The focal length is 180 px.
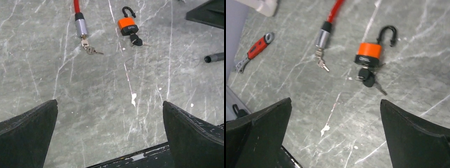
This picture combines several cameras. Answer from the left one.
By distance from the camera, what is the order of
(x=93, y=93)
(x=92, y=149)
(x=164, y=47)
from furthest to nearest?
(x=164, y=47), (x=93, y=93), (x=92, y=149)

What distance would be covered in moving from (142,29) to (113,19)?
0.088m

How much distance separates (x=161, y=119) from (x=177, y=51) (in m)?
0.209

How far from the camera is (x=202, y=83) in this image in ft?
1.731

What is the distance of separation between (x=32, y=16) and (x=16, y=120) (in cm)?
39.2

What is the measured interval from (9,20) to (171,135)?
428mm

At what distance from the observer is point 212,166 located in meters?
0.070

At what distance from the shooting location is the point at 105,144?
1.317 ft

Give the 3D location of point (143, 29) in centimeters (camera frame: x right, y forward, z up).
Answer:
(8.9, 51.1, 15.5)

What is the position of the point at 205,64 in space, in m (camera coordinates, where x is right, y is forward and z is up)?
(0.289, 0.551, 0.061)

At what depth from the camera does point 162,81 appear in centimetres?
48.7

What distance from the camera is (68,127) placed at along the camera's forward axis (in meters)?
0.387

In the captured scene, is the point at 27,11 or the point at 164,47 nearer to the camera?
the point at 27,11

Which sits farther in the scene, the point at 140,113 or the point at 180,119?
the point at 140,113

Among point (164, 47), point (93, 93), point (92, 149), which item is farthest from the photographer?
point (164, 47)

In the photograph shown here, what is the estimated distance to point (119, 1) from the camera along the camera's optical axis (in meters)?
0.511

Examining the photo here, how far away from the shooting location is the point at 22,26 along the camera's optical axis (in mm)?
411

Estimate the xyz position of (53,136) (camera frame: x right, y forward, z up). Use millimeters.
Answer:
(-119, 374, -107)

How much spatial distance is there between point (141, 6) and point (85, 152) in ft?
1.393

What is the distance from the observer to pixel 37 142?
0.113 meters

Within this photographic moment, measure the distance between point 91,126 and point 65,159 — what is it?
0.082 meters

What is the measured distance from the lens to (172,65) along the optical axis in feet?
1.672
